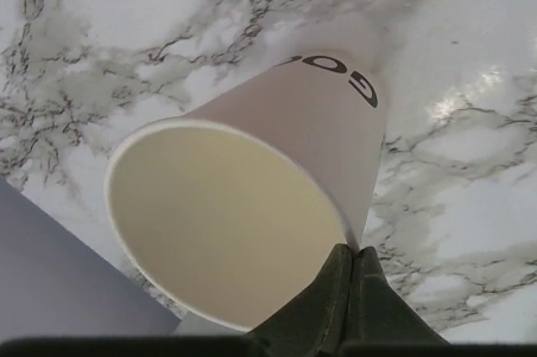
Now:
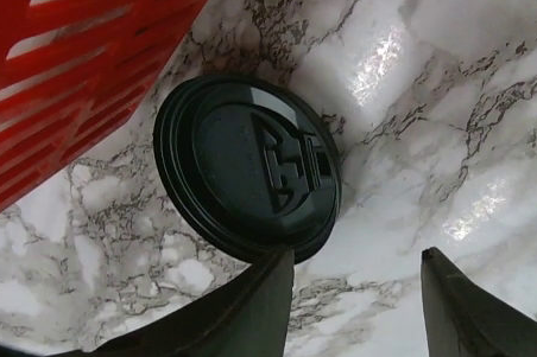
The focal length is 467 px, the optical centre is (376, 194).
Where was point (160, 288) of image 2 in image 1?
out of view
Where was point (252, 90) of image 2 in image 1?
out of view
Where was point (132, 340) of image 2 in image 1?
on the gripper
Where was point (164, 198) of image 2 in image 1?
out of view
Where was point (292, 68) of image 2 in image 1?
out of view
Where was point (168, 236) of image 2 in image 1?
out of view
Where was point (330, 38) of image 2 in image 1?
out of view
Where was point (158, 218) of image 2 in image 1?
out of view
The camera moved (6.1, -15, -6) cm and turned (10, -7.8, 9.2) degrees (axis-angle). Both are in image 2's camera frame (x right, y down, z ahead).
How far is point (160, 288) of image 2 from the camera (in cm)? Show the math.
Same point in image 1: out of view, so can't triangulate
Depth ≈ 28.0 cm
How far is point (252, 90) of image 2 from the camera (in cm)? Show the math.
Same point in image 1: out of view, so can't triangulate
Depth ≈ 19.1 cm
